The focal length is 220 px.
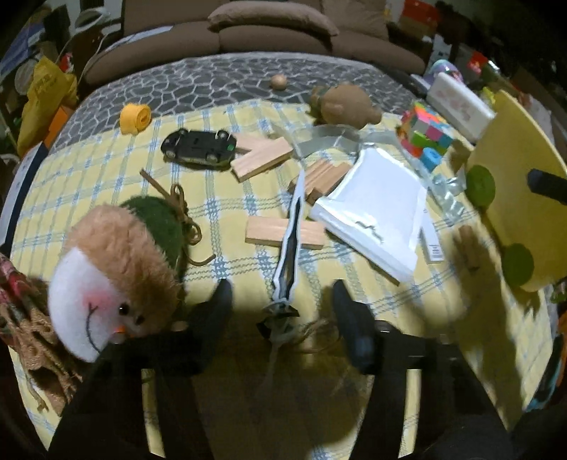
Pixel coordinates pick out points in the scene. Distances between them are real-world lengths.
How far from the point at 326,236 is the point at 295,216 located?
1.09 inches

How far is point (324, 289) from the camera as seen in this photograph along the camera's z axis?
0.436ft

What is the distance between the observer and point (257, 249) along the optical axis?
141 mm

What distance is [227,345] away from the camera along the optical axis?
0.358 feet

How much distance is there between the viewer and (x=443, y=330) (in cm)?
12.6

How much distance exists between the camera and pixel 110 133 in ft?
0.61

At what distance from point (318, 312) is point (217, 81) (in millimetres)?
328

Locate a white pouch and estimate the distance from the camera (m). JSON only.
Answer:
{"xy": [376, 212], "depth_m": 0.156}

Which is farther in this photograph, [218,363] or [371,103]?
[371,103]

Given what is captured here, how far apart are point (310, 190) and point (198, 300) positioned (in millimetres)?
105

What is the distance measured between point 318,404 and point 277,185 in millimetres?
157

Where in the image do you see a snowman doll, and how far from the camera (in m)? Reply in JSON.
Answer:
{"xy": [106, 269], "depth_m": 0.061}

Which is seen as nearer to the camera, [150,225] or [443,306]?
[150,225]

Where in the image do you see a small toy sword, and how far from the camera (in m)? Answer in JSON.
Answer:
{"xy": [288, 241], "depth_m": 0.135}

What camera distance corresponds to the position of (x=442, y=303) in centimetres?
13.8

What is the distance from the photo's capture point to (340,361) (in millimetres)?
111

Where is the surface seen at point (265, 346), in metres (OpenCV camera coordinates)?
(-0.009, 0.067, 0.111)

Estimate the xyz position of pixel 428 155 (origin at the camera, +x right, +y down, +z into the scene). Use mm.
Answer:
(161, -80, 191)

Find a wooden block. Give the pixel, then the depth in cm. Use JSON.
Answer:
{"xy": [266, 229], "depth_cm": 14.0}

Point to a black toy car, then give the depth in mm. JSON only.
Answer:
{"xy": [198, 146], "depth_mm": 161}

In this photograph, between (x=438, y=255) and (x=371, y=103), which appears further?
(x=371, y=103)

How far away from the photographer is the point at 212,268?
0.13m
